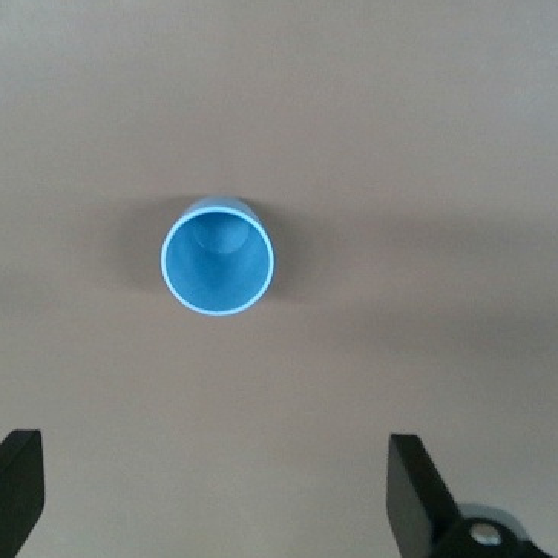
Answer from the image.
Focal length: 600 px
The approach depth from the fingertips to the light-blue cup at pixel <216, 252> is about 357 millimeters.
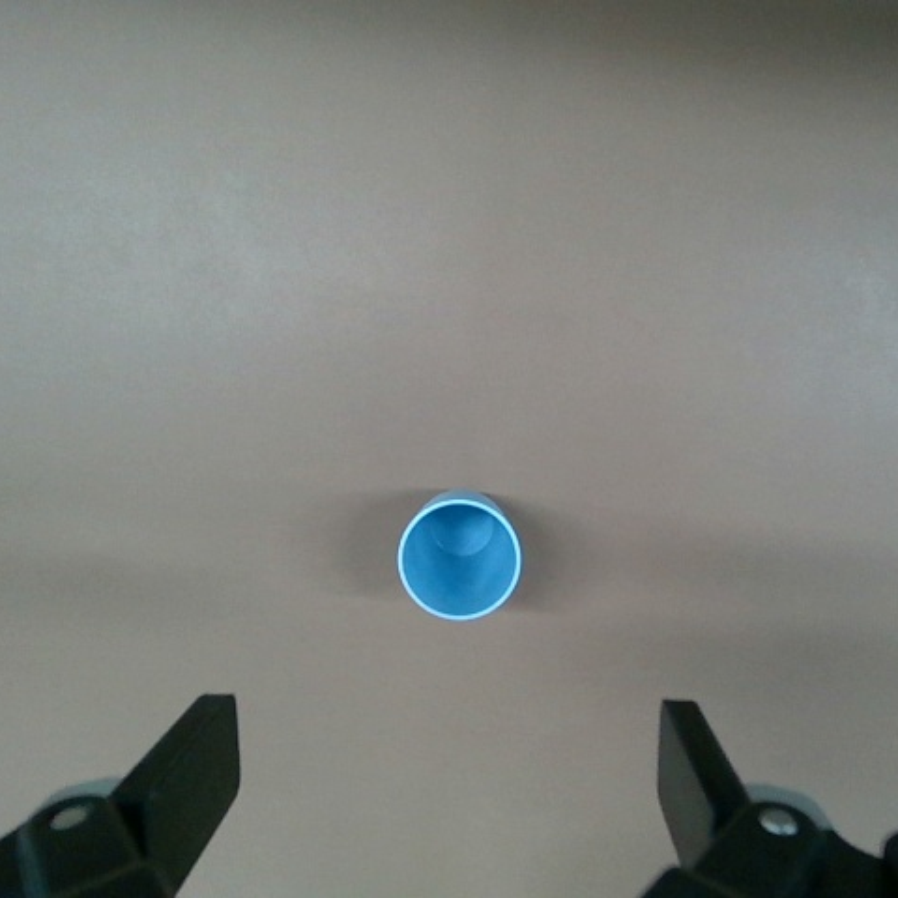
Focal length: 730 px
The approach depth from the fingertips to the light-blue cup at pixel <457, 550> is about 395 millimeters.
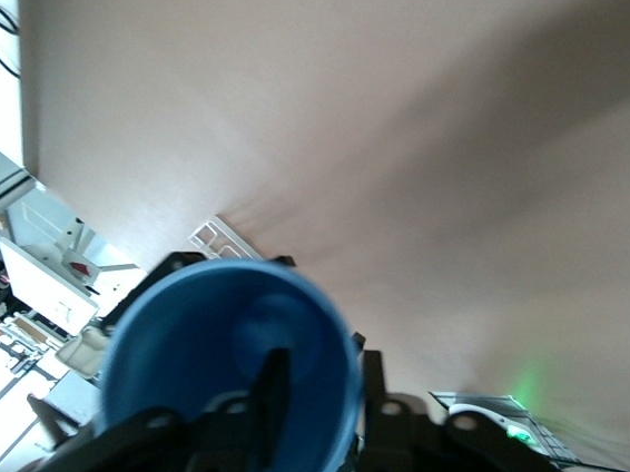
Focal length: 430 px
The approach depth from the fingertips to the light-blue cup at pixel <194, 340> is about 24 millimeters.
